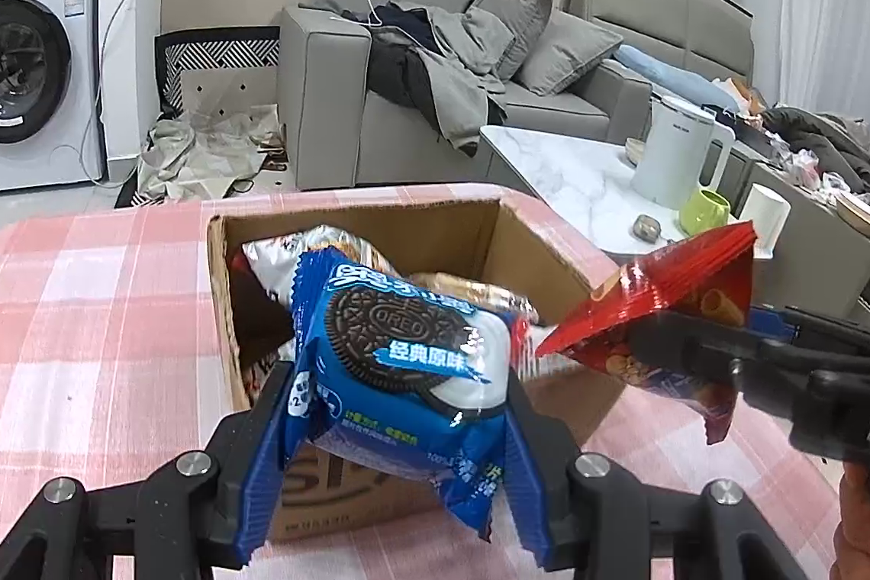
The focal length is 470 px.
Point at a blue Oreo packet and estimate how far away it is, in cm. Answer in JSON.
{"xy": [400, 385], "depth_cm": 9.9}
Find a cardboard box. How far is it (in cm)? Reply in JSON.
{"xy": [481, 240], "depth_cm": 40.5}
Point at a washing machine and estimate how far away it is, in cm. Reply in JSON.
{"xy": [10, 127], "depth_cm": 135.0}
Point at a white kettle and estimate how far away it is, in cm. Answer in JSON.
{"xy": [684, 130], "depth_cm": 97.9}
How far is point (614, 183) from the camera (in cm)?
117.0
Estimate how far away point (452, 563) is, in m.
0.254
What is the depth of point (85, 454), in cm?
26.6
